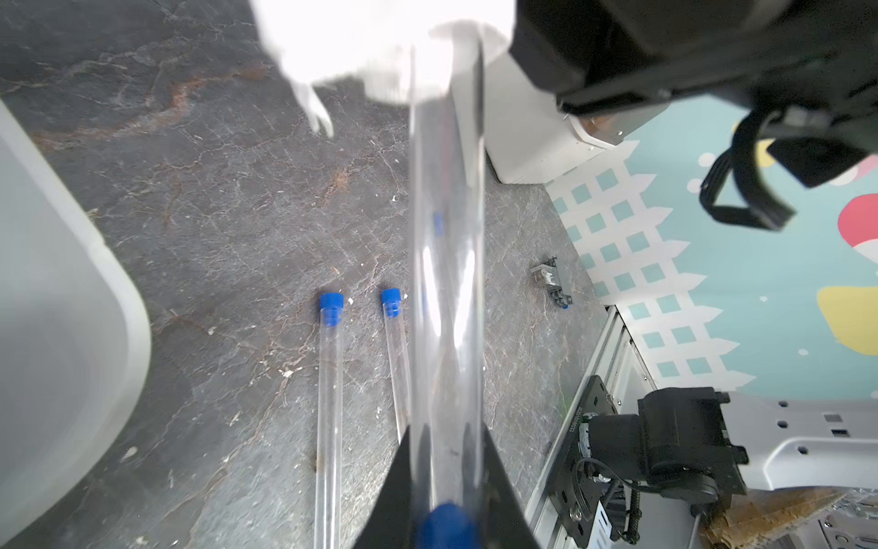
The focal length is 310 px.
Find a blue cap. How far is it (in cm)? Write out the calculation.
Pixel: (330, 300)
Endpoints: (331, 293), (331, 326)
Span in pixels = 326 - 293 = 33 px
True span ≈ 2.2 cm
Distance = focal length · true span / span in pixels = 310 · 2.2 / 33 = 20.7 cm
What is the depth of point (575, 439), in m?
0.36
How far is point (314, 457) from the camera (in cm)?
18.5
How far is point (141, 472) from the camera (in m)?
0.14
